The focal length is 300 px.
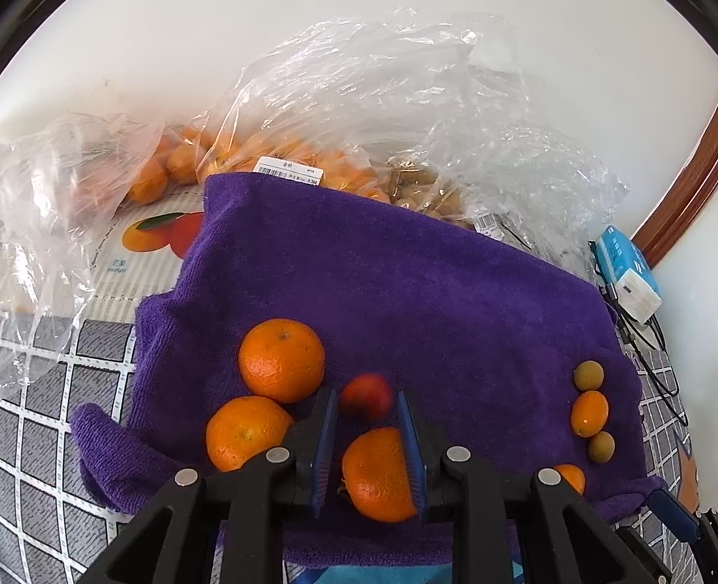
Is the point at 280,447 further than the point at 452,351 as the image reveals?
No

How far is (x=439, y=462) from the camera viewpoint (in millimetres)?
71

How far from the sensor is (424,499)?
6.2 centimetres

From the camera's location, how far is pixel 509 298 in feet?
0.757

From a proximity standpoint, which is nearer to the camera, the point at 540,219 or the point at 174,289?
the point at 174,289

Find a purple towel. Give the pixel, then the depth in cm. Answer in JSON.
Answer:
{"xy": [421, 283], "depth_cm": 21.6}

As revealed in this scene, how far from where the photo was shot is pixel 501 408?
167 millimetres

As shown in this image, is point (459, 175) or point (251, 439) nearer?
point (251, 439)

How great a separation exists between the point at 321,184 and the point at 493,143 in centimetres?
17.6

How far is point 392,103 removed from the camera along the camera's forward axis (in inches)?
9.31

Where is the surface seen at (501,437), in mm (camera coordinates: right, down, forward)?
(87, 87, 154)

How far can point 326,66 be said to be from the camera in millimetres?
203

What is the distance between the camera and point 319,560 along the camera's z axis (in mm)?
76

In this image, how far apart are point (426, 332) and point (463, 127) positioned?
0.675 ft

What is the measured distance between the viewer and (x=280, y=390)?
12.1 cm

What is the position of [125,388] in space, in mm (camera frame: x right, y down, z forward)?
(-121, 46, 116)

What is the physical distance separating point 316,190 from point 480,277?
0.142 meters

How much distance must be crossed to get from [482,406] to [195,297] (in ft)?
0.562
